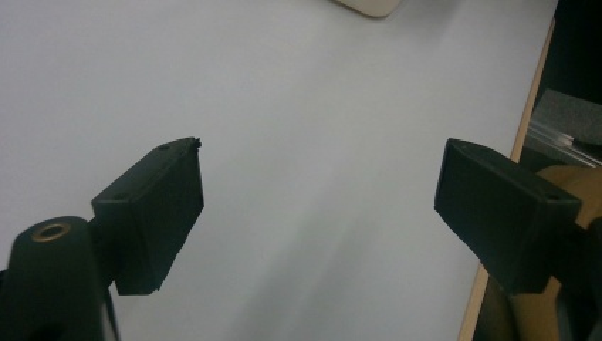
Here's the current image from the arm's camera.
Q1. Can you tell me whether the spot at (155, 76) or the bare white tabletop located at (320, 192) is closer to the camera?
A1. The bare white tabletop located at (320, 192)

